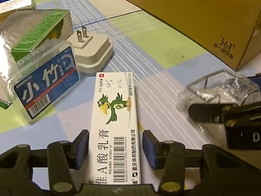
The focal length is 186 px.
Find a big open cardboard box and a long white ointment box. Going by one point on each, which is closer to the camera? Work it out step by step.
Big open cardboard box: pixel (193, 12), depth ≈ 25.7 cm
Long white ointment box: pixel (116, 111), depth ≈ 15.6 cm
Depths: 15.6 < 25.7
Closer to the camera: long white ointment box
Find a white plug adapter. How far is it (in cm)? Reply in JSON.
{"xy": [91, 54], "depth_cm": 21.6}
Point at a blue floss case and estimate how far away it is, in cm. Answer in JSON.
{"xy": [46, 87], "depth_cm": 17.7}
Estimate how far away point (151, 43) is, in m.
0.281
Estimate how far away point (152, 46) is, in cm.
27.6
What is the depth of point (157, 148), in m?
0.104
